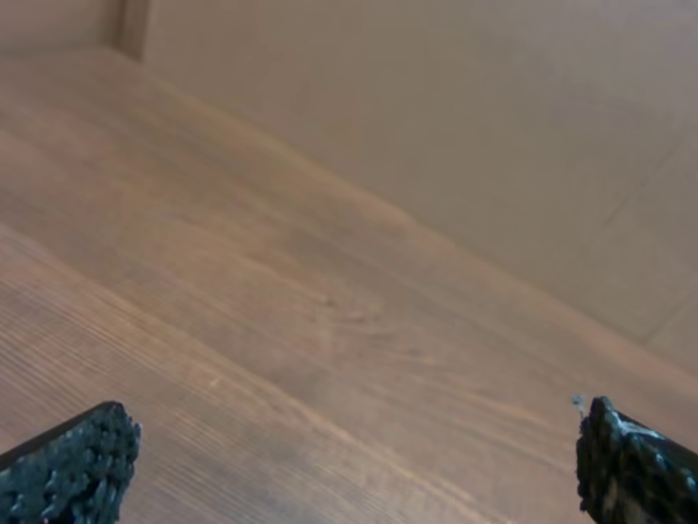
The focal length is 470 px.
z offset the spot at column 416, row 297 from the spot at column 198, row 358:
16.7 cm
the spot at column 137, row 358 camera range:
32.1 cm
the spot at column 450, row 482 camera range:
33.9 cm
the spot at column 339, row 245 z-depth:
52.5 cm
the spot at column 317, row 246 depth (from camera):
50.6 cm
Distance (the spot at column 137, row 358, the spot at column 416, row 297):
28.5 cm
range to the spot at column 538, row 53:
52.6 cm
